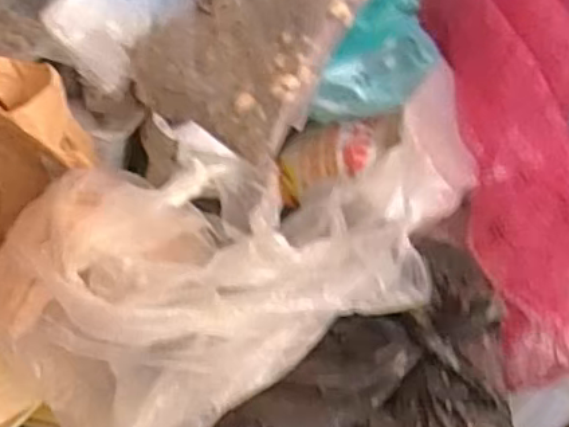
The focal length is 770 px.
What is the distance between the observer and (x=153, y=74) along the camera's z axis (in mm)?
623

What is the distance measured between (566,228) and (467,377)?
183 mm

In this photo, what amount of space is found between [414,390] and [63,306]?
0.289 m

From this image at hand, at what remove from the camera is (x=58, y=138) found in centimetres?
62.9

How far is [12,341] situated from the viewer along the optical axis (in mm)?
629

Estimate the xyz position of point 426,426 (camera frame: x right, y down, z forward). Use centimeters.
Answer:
(10.6, 16.5, 64.6)

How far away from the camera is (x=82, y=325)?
1.967ft

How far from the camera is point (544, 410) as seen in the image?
47.23 inches

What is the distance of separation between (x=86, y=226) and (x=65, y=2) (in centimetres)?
18.8

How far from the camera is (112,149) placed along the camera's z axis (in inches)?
27.16

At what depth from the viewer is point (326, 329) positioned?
26.29 inches

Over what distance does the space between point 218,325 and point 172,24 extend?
252 millimetres

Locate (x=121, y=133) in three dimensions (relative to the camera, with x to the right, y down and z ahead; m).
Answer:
(-0.154, -0.074, 0.696)

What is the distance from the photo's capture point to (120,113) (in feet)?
2.307

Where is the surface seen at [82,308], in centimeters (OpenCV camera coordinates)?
(-15.9, 7.3, 58.8)

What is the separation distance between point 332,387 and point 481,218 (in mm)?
247

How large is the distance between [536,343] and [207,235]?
358mm

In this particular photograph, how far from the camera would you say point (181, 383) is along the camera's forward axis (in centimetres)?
60.8
